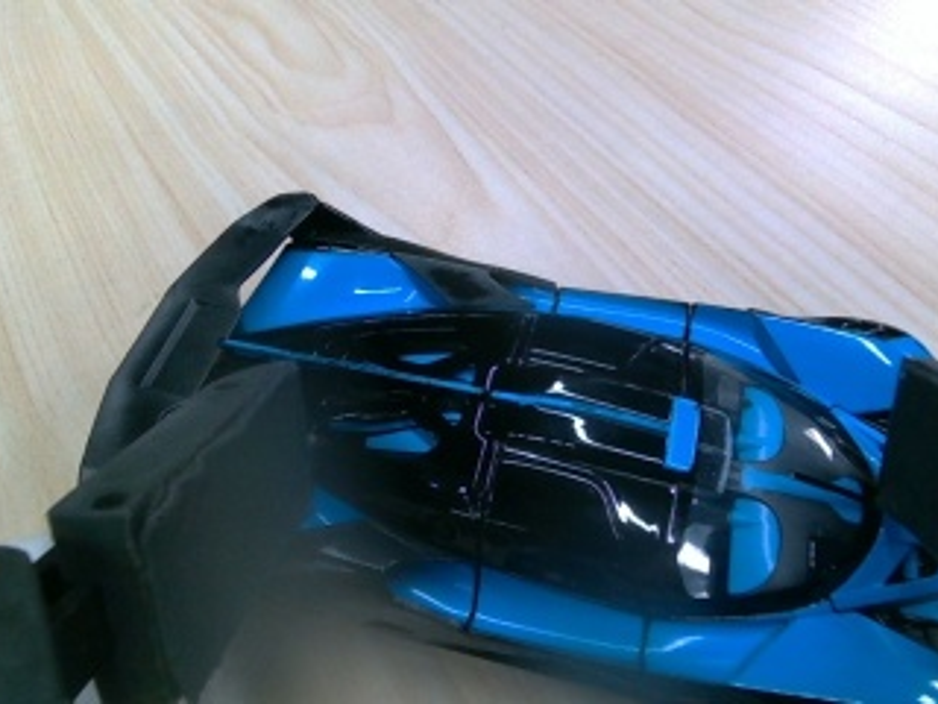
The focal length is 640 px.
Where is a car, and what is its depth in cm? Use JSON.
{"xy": [602, 450], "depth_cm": 8.9}
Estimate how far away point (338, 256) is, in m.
0.116
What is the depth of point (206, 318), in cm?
10.7
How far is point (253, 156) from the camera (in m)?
0.177
